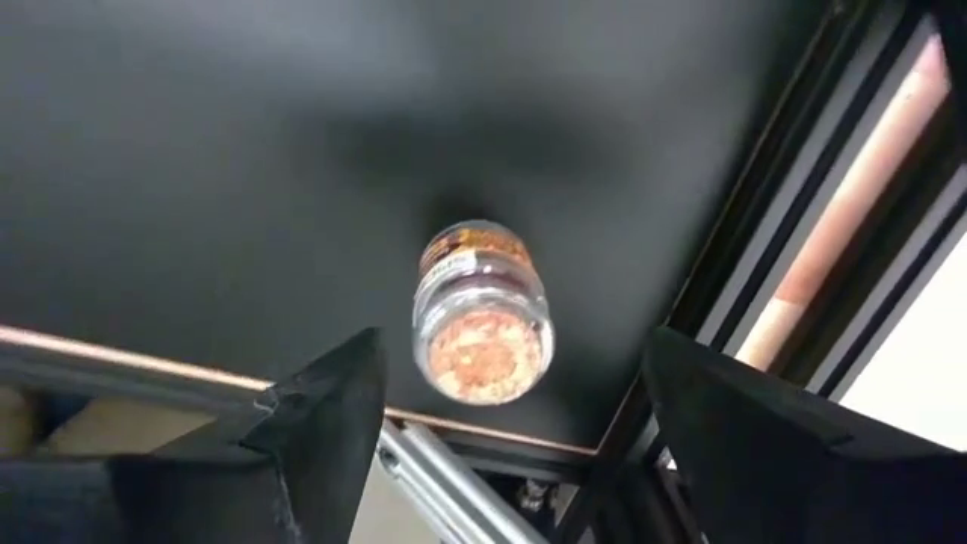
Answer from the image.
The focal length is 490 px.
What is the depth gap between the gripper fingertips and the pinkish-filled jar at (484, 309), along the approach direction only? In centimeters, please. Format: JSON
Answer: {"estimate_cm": 2.5}
